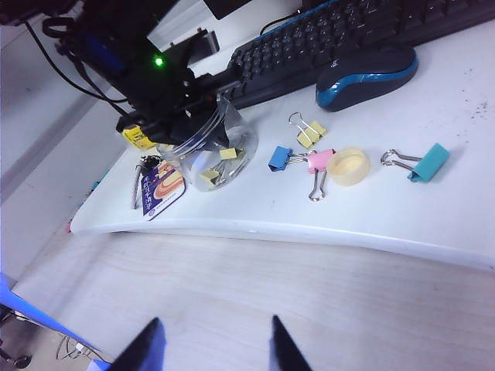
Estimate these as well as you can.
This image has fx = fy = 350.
is it lined up with the blue clip at (x=277, y=164) within 5 cm or not
Write 1 for yes and 0 for no.
0
Under 50 cm from my fingertips to the pink clip at (x=319, y=160)? Write 1 for yes and 0 for no.
1
Is the blue computer mouse beyond where the jaws end up after a 33 cm advance along their pointing direction? Write 1 for yes and 0 for no.
0
Relative to the hand, does the teal clip at (x=428, y=165) fall on the left or right?
Right
In gripper-forward terms, how far away is the blue clip at (x=277, y=164) from the tips?
24.4 cm
what sideways move puts the gripper in line with the blue computer mouse?
Right by 10.4 cm
